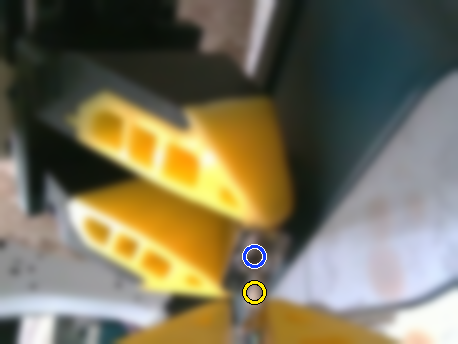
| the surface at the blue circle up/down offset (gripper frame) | Up 9 mm |
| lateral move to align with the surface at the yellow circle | Right 2 mm |
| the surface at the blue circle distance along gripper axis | 14 mm |
